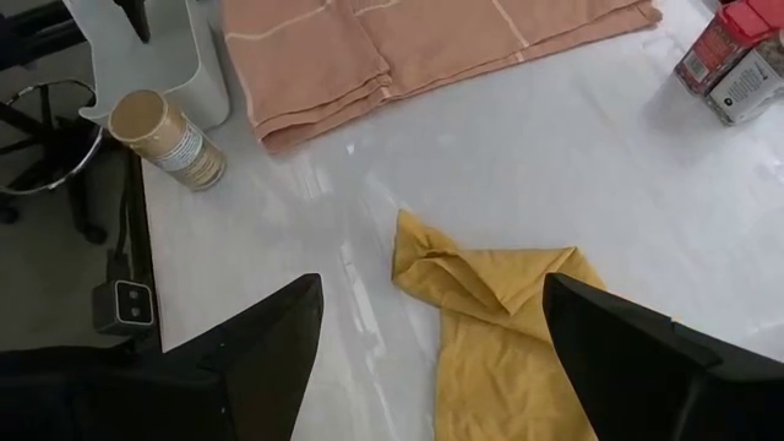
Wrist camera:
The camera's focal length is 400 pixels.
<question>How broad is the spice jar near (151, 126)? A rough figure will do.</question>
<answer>5 cm or so.</answer>
